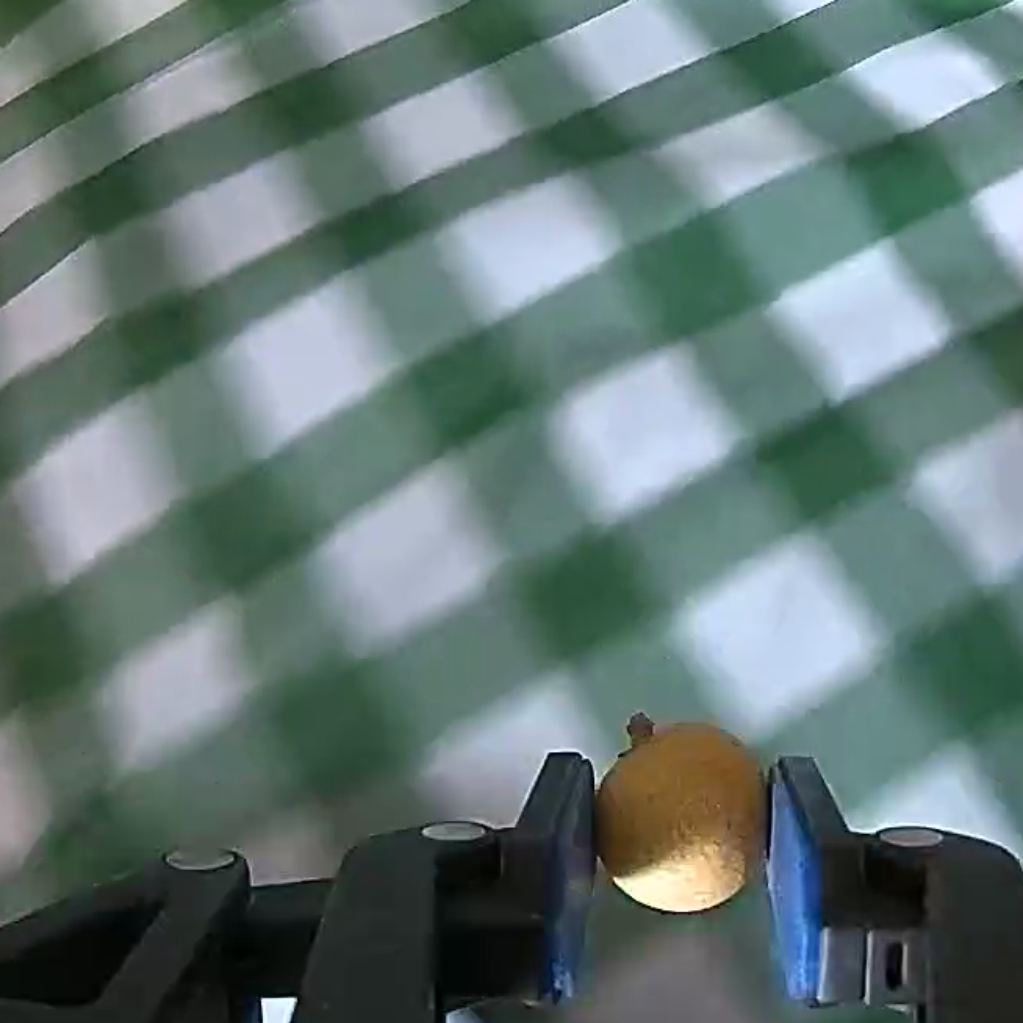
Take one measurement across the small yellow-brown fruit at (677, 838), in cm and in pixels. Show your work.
Actual size ≈ 2.3 cm
Edges: (668, 911), (693, 723)
Apparent size = √((693 - 668)² + (911 - 723)²) = 190 px
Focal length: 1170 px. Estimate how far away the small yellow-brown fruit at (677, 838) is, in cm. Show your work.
Depth = focal length × actual size / apparent size = 1170 × 2.3 / 190 = 14.2 cm
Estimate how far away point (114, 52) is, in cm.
32.0
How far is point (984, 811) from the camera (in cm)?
21.9
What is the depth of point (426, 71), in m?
0.31
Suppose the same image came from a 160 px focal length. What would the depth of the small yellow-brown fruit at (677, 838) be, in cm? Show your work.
Depth = focal length × actual size / apparent size = 160 × 2.3 / 190 = 1.9 cm
